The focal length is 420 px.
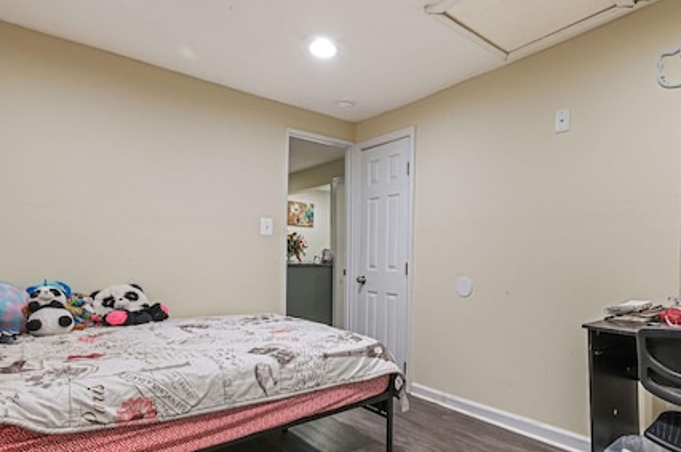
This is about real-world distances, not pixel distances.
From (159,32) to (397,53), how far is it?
1.39m

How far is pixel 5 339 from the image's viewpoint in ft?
7.46

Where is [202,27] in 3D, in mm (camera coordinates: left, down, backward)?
(744, -1102, -2628)

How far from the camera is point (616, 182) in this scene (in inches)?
83.9

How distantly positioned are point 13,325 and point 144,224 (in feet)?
3.13

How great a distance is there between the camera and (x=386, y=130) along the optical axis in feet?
12.3

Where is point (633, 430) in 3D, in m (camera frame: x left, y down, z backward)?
(-1.45, 1.01, -1.83)

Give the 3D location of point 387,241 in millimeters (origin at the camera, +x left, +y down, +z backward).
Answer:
(-432, 147, -3650)

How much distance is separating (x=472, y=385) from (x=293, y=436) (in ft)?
4.09

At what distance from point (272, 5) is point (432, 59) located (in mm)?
1041

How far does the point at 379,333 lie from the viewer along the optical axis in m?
3.70

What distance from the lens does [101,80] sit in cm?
302

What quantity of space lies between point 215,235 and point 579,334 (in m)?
2.60

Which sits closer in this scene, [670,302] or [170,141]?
[670,302]

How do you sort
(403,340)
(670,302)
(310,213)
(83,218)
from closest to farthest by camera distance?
(670,302) → (83,218) → (403,340) → (310,213)

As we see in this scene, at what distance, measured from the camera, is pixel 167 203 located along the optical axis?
3191 mm

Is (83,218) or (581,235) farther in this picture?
(83,218)

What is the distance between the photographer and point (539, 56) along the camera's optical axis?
2587 millimetres

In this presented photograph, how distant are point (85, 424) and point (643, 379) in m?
1.95

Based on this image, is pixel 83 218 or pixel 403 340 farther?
pixel 403 340

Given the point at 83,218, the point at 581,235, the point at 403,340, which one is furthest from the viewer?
the point at 403,340

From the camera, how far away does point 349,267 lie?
159 inches

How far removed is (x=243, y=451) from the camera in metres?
2.45
